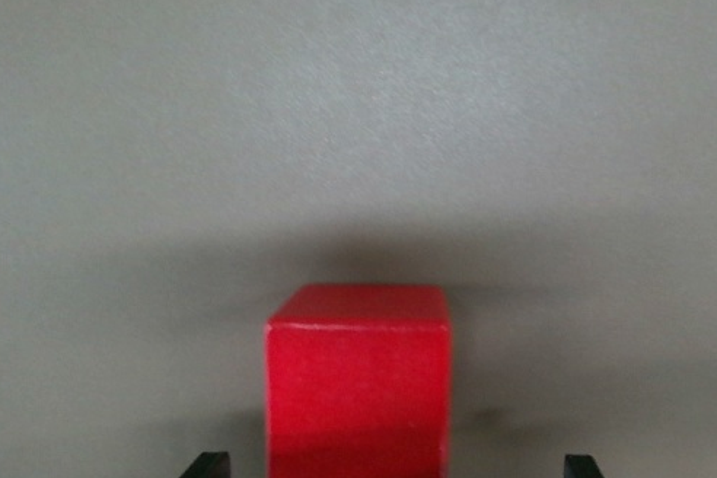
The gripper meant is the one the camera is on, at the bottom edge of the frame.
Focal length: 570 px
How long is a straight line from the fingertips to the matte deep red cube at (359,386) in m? 0.036 metres
